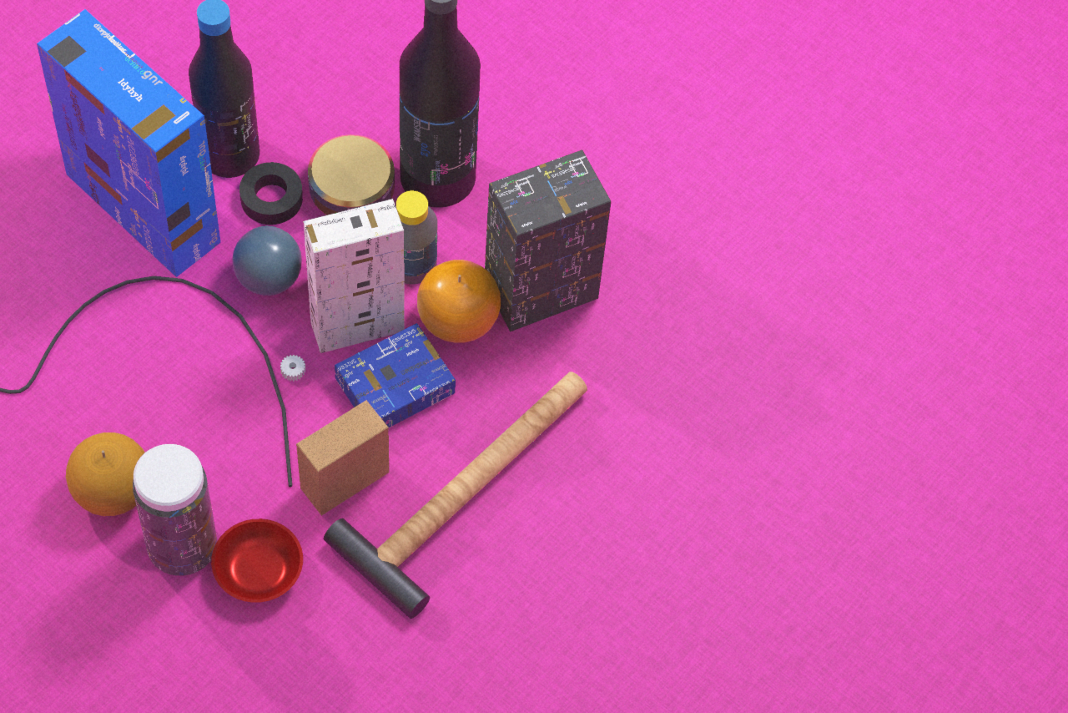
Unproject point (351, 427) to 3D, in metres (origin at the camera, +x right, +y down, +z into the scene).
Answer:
(-0.164, 0.064, 2.160)

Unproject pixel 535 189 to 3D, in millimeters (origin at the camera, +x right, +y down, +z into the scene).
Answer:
(1, -152, 2192)

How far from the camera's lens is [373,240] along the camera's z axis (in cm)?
215.4

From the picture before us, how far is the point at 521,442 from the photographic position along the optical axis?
2240 millimetres

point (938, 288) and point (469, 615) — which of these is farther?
point (938, 288)

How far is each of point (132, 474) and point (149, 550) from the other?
7.0 centimetres

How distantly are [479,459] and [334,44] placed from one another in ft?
1.673

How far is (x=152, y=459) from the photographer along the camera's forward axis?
2.073 m

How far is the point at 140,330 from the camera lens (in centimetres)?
230.5

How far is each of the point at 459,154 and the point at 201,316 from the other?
0.293 m

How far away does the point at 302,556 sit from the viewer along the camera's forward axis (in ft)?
7.137

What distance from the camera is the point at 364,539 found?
218.3cm

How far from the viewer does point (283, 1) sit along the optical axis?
2.502m

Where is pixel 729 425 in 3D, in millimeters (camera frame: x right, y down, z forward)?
(186, 65, 2283)

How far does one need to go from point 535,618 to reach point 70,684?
0.417m

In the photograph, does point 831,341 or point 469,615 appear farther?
point 831,341

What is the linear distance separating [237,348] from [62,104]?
0.922ft

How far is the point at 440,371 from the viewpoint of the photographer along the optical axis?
2.265 metres

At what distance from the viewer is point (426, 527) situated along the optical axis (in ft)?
7.192

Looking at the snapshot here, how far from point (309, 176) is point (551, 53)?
11.86 inches
